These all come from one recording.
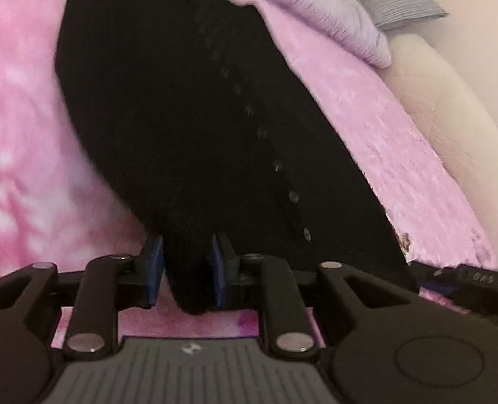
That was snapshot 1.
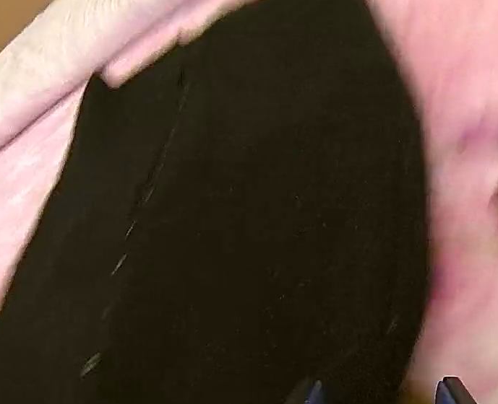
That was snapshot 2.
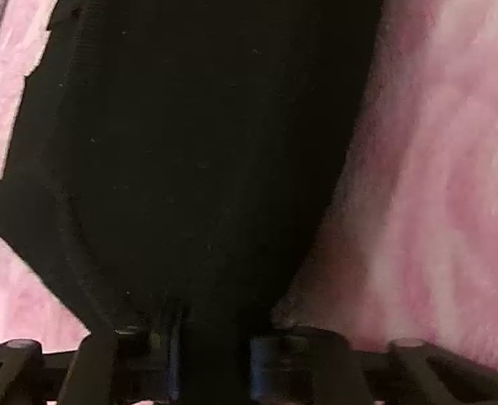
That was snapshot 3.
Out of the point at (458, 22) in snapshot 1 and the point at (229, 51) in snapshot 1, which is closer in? the point at (229, 51) in snapshot 1
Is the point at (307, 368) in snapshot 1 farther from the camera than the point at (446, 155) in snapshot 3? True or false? false
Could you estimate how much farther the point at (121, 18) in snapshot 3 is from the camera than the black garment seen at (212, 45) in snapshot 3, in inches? 2.5 inches
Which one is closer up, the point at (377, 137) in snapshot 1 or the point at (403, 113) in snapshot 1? the point at (377, 137) in snapshot 1
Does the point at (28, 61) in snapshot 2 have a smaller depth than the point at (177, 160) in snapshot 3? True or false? false
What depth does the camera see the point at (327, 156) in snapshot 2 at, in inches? 11.8 inches
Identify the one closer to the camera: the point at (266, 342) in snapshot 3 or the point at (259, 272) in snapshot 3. the point at (266, 342) in snapshot 3
